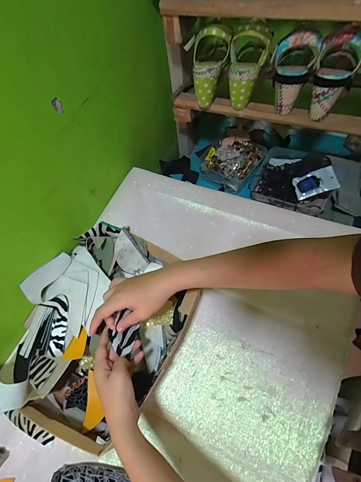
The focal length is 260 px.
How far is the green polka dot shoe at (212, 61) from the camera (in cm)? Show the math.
Edge pixels: (216, 23), (202, 109)
Real size across the view ≈ 19.6 cm
Size in pixels = √((216 − 202)² + (109 − 23)²) = 87 px
Depth = focal length × real size / size in pixels = 260 × 19.6 / 87 = 58.6 cm
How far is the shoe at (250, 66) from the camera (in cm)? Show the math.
Edge pixels: (255, 22), (237, 110)
Real size across the view ≈ 19.3 cm
Size in pixels = √((255 − 237)² + (110 − 22)²) = 90 px
Depth = focal length × real size / size in pixels = 260 × 19.3 / 90 = 55.8 cm
